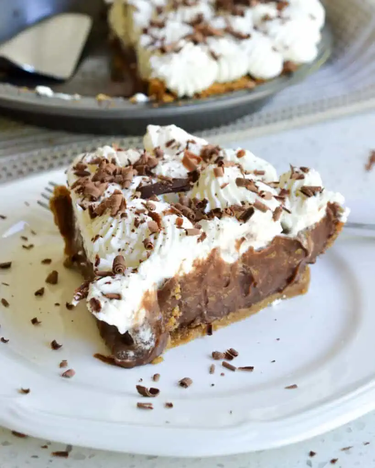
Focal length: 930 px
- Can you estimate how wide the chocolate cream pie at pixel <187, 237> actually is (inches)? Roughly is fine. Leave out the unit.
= 5
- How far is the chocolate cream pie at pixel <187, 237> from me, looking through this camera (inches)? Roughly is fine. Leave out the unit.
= 14
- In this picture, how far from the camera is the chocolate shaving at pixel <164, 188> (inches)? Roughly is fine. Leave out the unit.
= 15
